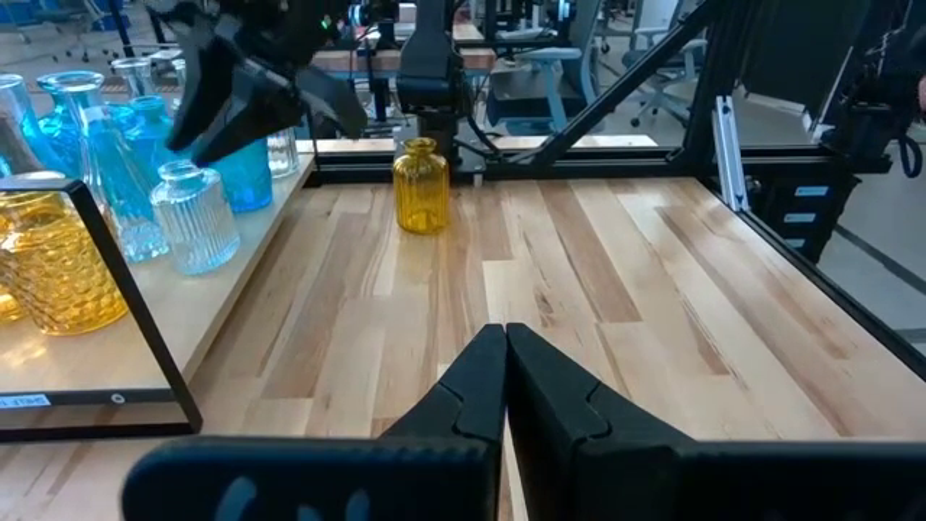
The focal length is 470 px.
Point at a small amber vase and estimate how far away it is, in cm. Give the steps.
Location: (420, 168)
Edges: (421, 138), (421, 233)
Size in the image = 233 - 138 = 95 px
True size: about 10.5 cm
Distance = focal length * true size / size in the image = 470 * 10.5 / 95 = 51.9 cm
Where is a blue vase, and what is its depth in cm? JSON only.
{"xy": [123, 181], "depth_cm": 38.9}
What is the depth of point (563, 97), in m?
2.019
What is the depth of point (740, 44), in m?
0.567
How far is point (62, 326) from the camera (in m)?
0.321
